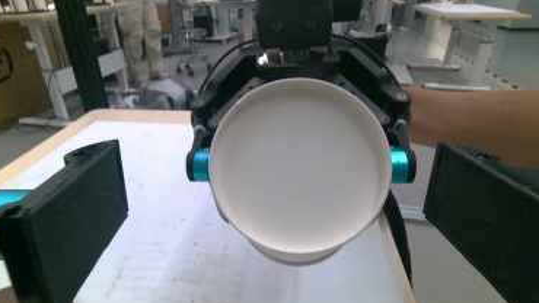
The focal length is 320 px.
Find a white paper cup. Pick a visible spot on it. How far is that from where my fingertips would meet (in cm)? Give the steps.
Where the fingertips would meet: pixel (273, 169), depth ≈ 11.4 cm
White paper cup: pixel (300, 166), depth ≈ 12.4 cm
Ahead = object depth − fingertip depth = 12.4 − 11.4 = 1.0 cm
Right of the fingertips ≈ 1.2 cm
Down from the fingertips ≈ 0.0 cm
Total distance = √(ahead² + right² + down²) = √(1.0² + 1.2² + 0.0²) = 1.6 cm
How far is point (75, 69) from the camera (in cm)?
130.8
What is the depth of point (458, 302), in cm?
91.9
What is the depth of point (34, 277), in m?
0.059
